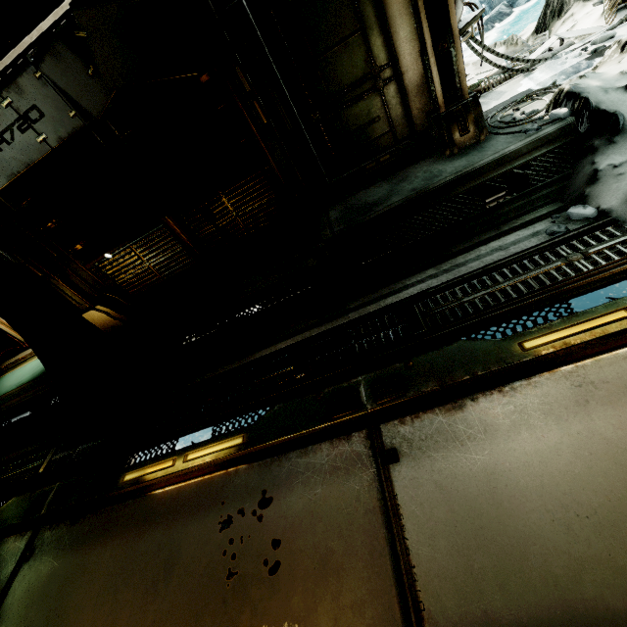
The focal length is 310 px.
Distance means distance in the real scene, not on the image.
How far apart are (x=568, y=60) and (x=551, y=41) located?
0.80m

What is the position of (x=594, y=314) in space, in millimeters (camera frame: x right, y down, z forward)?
(1788, 9, 1997)

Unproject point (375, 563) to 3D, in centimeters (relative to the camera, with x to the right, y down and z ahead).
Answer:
(34, 135, 170)

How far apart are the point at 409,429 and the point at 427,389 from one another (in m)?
0.30

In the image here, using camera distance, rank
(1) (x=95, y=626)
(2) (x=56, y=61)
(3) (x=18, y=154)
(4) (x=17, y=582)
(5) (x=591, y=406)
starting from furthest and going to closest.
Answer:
(3) (x=18, y=154), (2) (x=56, y=61), (4) (x=17, y=582), (1) (x=95, y=626), (5) (x=591, y=406)

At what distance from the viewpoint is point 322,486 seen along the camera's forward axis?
211cm

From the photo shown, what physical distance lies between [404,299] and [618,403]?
1577 millimetres

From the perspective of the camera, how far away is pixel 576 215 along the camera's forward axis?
2600mm

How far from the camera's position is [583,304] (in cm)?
459

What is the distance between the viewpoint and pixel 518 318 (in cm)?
234

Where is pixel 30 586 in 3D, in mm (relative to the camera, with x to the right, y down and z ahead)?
(-2439, 2354, 2705)

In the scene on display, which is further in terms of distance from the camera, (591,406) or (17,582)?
(17,582)

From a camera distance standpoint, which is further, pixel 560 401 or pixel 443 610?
pixel 560 401

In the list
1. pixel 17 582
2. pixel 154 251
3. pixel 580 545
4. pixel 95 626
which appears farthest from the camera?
pixel 154 251

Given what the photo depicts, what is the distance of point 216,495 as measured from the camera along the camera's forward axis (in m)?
2.46

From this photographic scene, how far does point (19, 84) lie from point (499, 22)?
45.7 feet

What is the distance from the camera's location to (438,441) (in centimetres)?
196

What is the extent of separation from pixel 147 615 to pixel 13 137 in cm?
473

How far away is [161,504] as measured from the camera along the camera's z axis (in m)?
2.65

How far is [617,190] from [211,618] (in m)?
4.15

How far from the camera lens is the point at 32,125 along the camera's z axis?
3404 millimetres

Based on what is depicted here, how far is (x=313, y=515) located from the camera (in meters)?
2.01

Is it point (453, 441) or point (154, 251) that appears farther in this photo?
point (154, 251)
